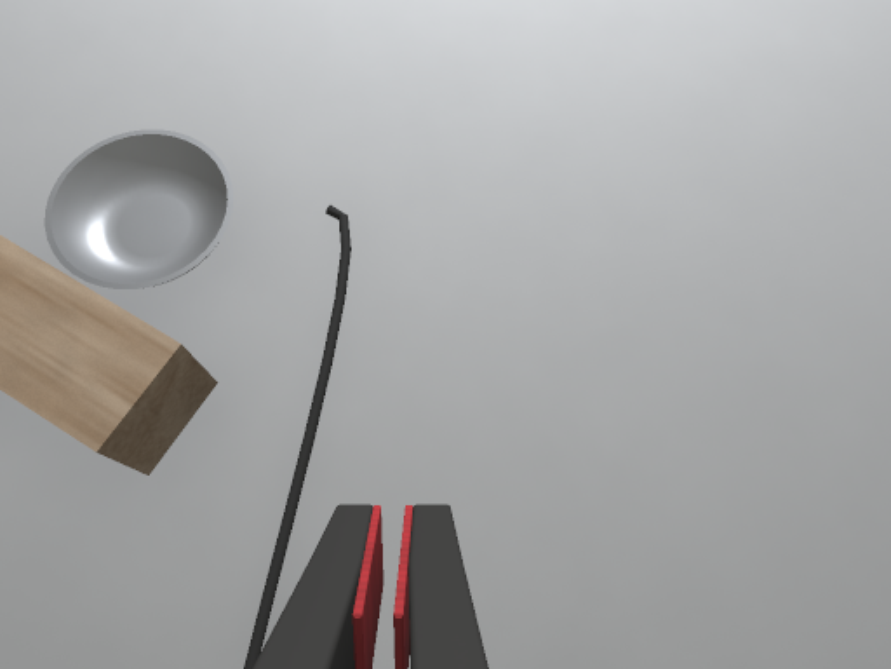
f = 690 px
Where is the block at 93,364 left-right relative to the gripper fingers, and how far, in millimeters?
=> Left: 134 mm
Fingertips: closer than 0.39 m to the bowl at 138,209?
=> Yes
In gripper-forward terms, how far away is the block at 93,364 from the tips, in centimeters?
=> 15.1 cm
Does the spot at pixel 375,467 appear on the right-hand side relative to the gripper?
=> No
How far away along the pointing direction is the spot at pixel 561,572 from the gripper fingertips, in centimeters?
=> 15.0 cm
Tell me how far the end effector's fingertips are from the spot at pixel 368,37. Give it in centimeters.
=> 36.1 cm
